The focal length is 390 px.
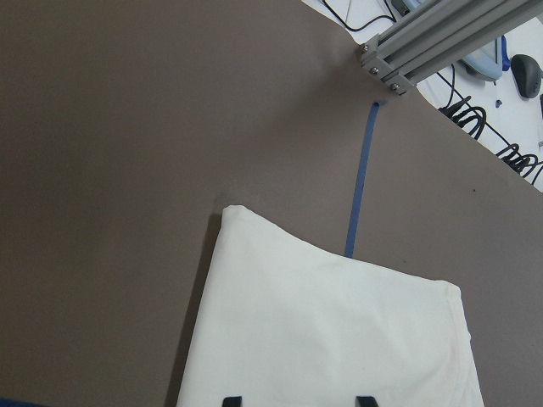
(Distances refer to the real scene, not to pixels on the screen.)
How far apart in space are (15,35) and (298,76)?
22.9 centimetres

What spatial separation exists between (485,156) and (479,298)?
0.651 ft

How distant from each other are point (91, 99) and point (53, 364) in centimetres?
16.8

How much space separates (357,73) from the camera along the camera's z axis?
426 mm

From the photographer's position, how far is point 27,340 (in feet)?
0.71

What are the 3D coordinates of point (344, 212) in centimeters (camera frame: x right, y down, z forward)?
(6.9, 0.6, 37.1)

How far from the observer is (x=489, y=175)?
1.748 ft

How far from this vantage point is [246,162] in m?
0.32

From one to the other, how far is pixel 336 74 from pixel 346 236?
0.558 feet

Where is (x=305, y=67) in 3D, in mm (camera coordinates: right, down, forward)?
(33, -136, 386)

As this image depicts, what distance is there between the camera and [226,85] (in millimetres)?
330

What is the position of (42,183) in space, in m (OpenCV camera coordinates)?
(-0.139, -0.014, 0.239)

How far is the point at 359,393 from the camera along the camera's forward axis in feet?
1.08

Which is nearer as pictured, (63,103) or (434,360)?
(63,103)

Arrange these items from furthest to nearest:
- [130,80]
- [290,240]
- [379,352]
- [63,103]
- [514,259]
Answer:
1. [514,259]
2. [379,352]
3. [290,240]
4. [130,80]
5. [63,103]

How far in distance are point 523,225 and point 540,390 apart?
21.3 centimetres

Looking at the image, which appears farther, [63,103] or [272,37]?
[272,37]

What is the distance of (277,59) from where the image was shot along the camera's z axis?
14.51 inches

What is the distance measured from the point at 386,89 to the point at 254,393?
0.34m

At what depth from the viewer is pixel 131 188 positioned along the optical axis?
268 mm

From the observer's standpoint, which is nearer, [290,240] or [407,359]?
[290,240]

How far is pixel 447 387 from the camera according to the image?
0.39 metres

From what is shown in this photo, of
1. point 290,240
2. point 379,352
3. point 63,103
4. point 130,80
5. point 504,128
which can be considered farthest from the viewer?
point 504,128
